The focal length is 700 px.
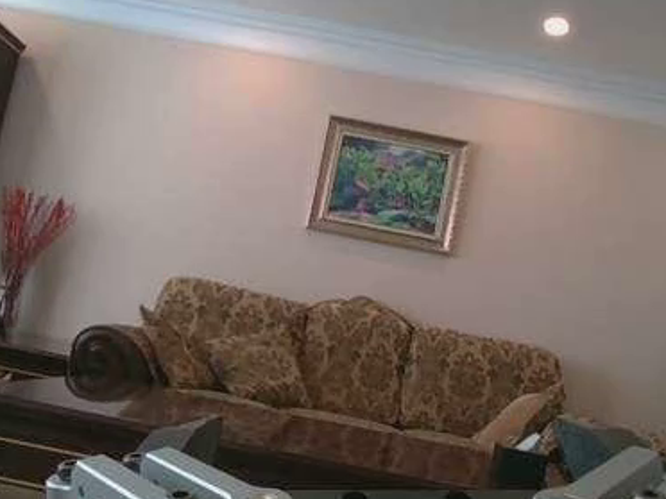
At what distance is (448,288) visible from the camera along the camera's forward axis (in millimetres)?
3755

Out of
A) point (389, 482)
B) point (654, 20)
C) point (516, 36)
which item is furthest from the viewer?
point (516, 36)

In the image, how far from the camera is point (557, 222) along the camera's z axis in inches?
148.97

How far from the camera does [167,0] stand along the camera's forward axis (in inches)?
157.62

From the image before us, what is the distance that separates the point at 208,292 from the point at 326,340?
2.083 feet

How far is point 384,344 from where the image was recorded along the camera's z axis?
3.444 m

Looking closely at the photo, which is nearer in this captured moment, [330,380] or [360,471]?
[360,471]

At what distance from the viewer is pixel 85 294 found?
3.803 m

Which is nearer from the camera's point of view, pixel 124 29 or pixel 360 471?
pixel 360 471

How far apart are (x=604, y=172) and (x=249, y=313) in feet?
6.790

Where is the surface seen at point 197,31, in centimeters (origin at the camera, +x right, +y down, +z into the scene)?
(-75.8, -122.7, 399.2)

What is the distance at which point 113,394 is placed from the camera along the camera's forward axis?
2064 millimetres

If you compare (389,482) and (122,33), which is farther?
(122,33)

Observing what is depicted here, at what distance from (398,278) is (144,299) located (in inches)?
53.84

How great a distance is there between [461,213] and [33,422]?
2636 mm

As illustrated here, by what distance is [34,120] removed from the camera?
3.951m

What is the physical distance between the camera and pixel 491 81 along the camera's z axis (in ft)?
12.812

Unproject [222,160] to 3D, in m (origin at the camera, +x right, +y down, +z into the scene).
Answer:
(-0.603, -0.490, 3.891)

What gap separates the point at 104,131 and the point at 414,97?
5.663ft

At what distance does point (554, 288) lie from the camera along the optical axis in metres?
3.734

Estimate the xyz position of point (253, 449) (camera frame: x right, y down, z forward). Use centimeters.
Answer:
(-18.5, 46.8, 162.4)

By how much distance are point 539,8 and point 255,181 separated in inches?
66.89

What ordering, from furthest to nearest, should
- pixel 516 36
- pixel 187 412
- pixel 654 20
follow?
pixel 516 36 > pixel 654 20 > pixel 187 412
